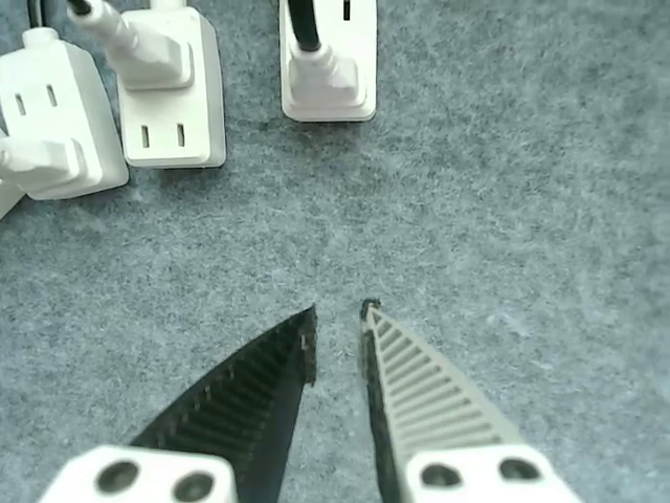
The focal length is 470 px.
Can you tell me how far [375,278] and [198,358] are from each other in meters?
0.078

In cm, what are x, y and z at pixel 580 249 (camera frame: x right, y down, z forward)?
(8.5, 0.0, 16.4)

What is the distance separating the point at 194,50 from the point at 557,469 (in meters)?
0.197

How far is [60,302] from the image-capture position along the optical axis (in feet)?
0.625

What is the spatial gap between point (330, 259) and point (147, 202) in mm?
72

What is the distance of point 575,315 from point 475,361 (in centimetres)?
3.8

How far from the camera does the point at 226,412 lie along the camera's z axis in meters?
0.092

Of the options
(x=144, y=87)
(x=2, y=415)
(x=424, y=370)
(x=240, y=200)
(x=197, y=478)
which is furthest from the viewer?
(x=2, y=415)

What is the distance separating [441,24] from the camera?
15.5 cm

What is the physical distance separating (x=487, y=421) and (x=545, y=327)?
0.096 meters

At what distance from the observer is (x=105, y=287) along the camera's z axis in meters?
0.187

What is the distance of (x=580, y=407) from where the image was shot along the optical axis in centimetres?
17.5

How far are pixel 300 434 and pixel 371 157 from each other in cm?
11.2

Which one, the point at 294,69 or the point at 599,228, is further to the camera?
the point at 599,228

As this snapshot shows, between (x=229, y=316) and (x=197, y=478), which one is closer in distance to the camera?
(x=197, y=478)

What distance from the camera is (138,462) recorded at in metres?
0.074

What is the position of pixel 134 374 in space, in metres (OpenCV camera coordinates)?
(-0.081, 0.050, 0.193)

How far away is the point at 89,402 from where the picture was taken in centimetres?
19.8

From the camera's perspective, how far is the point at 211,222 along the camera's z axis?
177 millimetres

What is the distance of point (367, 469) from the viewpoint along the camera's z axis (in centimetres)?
18.9

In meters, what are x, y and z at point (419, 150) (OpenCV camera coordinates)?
(0.029, -0.035, 0.164)

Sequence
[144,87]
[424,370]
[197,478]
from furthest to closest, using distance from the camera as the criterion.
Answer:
[144,87] → [424,370] → [197,478]
